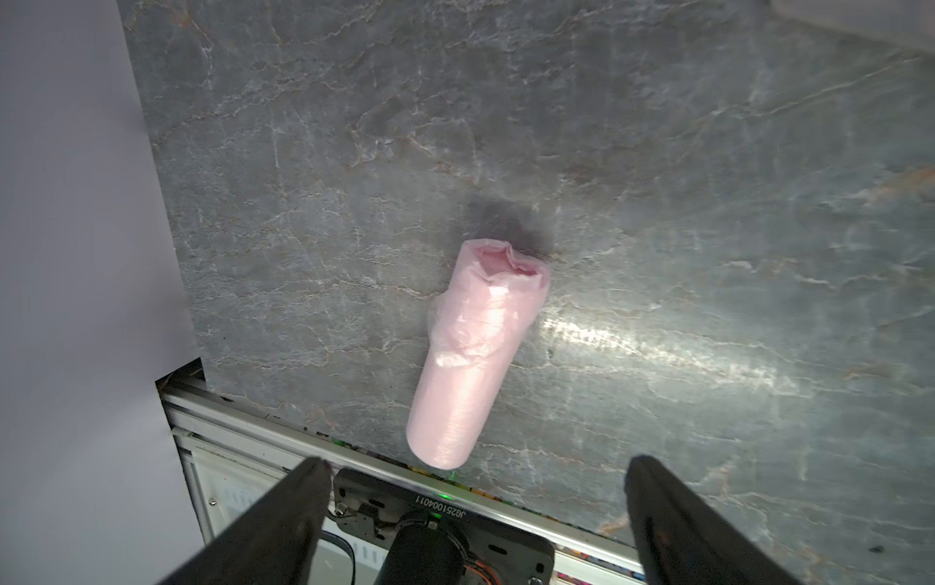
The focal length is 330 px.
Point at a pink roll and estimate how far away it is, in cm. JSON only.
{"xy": [491, 301], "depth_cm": 15.3}
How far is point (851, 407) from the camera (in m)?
0.168
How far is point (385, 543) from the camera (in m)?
0.308
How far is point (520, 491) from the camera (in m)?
0.252
